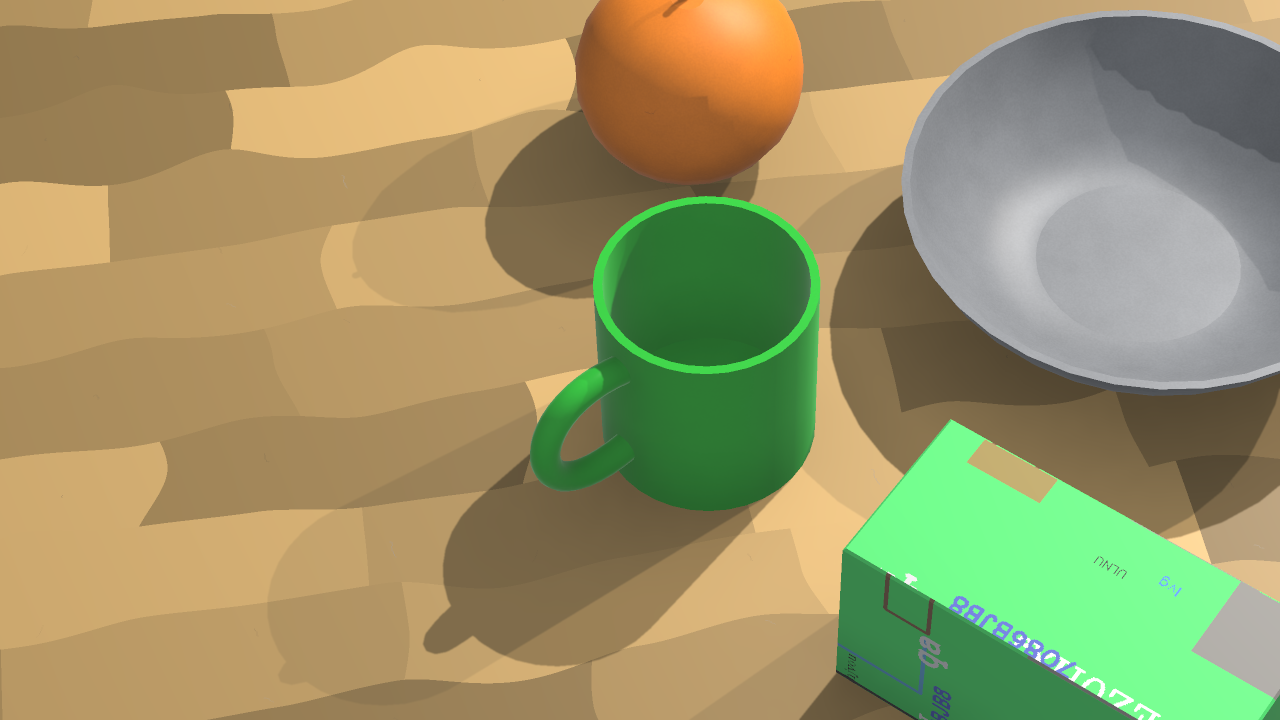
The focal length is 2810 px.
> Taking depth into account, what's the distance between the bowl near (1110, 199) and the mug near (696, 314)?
6.3 in
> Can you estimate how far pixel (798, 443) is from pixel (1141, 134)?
7.5 in
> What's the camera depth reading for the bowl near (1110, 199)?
39.7 in
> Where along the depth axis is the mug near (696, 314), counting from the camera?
38.0 in
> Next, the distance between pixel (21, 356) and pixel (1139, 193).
15.8 in
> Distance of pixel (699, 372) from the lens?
34.5 in
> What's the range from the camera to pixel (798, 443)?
36.7 in
